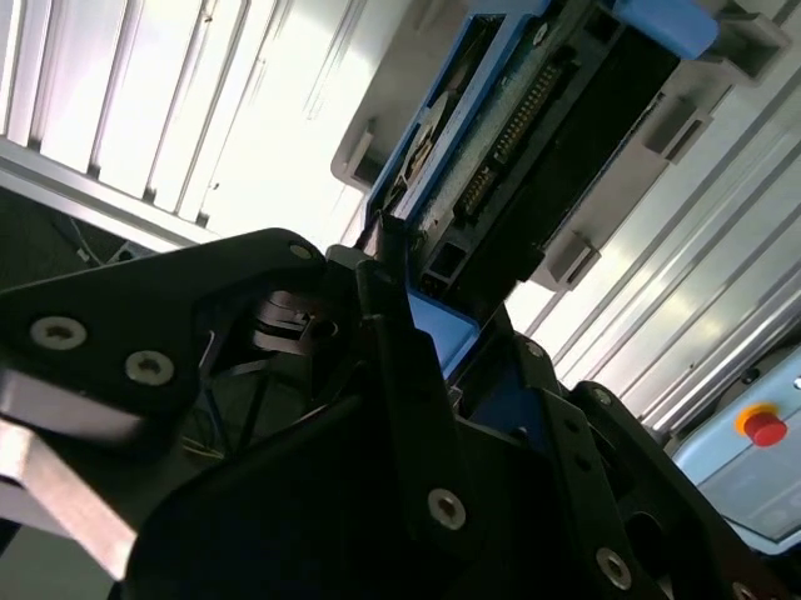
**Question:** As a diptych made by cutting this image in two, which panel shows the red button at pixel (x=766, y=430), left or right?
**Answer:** Right.

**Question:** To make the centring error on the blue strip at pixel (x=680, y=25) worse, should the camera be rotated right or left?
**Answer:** Left.

